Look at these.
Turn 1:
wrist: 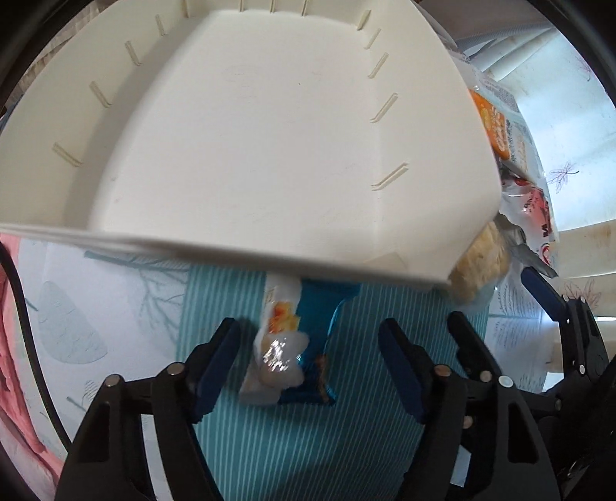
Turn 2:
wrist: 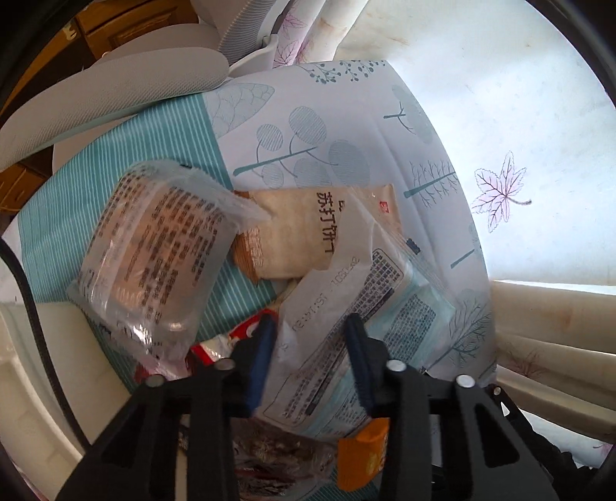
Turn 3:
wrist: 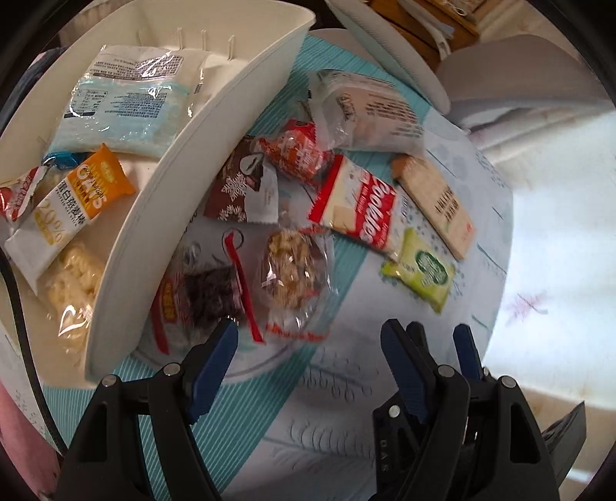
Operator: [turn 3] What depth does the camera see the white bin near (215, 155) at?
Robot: around 5.4 inches
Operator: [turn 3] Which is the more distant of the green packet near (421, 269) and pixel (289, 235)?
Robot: the green packet near (421, 269)
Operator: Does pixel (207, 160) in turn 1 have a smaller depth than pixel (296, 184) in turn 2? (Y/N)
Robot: Y
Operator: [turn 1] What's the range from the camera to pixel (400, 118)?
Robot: around 4.7 inches
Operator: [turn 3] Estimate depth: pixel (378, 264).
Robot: around 7.8 inches
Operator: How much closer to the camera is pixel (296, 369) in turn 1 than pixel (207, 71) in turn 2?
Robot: 1.3 inches
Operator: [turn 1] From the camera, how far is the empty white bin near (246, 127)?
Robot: around 5.3 inches
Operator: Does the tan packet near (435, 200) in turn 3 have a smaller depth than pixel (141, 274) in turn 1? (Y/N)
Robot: N
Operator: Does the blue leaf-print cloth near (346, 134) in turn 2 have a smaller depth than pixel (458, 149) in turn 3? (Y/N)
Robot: Y
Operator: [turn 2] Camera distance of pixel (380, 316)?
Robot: around 4.6 inches
